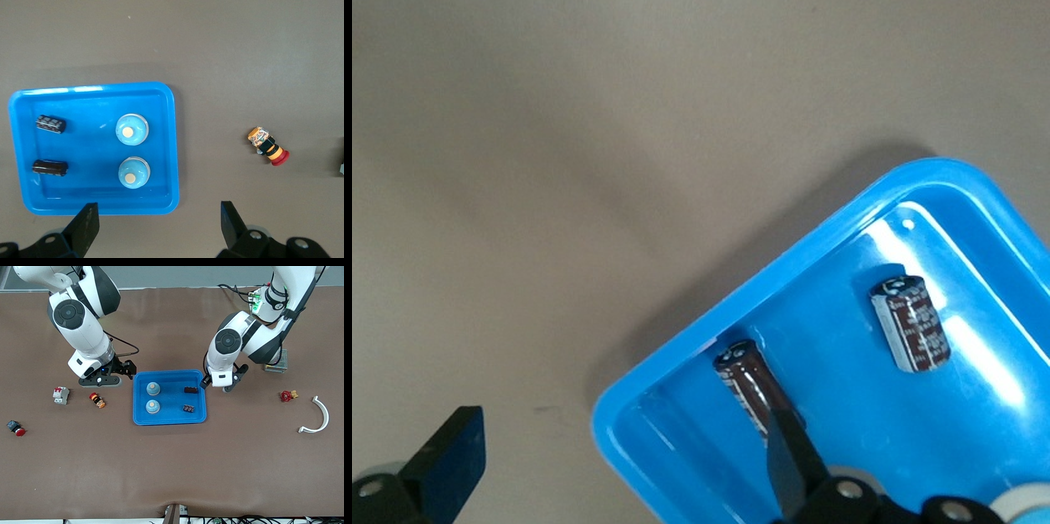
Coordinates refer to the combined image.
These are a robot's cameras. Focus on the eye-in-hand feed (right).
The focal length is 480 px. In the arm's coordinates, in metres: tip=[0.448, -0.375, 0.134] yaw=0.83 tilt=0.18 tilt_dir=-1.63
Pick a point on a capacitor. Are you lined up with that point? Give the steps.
Capacitor: at (751, 384)
Where the gripper would land: (671, 305)
Offset right in the picture: about 0.048 m
Offset up in the picture: about -0.035 m
Picture right, in the arm's axes = (cos(yaw), sin(yaw)) = (cos(0.83), sin(0.83)) = (0.675, 0.738)
Picture up, in the arm's axes = (-sin(yaw), cos(yaw)) = (-0.738, 0.675)
Move = offset right * picture right + offset up * picture up = 0.048 * (0.675, 0.738) + (-0.035) * (-0.738, 0.675) = (0.058, 0.012) m
Target = tip + move = (0.448, -0.375) + (0.058, 0.012) = (0.506, -0.363) m
Length of the move = sqrt(0.058^2 + 0.012^2) = 0.059 m
Lined up (within 0.02 m)? 0.059 >= 0.02, so no
